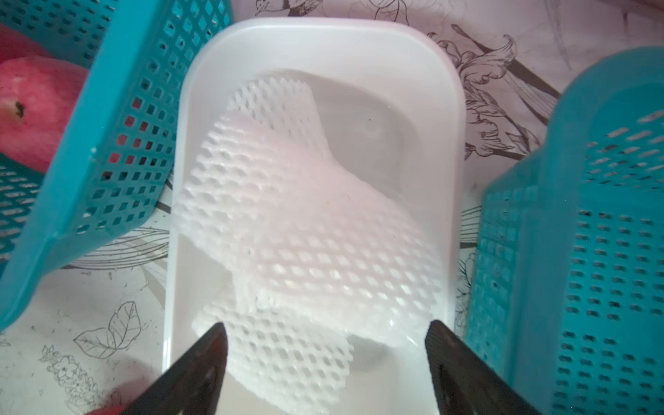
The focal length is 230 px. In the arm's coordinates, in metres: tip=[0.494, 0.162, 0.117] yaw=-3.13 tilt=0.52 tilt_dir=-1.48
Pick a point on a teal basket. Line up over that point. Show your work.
Teal basket: at (137, 42)
Spot straight below the gripper: (330, 310)
Error right in the picture ≈ -0.081 m
Error up in the picture ≈ 0.114 m
Picture right, in the arm's axes = (cos(yaw), sin(yaw)) = (cos(-3.13), sin(-3.13)) = (-1.000, -0.012)
Picture up, in the arm's axes = (-sin(yaw), cos(yaw)) = (0.012, -1.000)
Move = error right × picture right + error up × picture up = -0.081 × (-1.000, -0.012) + 0.114 × (0.012, -1.000) = (0.082, -0.113) m
Target = tip + move = (0.494, 0.162) + (0.082, -0.113) = (0.576, 0.049) m
Distance to move = √(0.082² + (-0.113)²) = 0.140 m
Already lined up (within 0.02 m)? 0.140 ≥ 0.02, so no
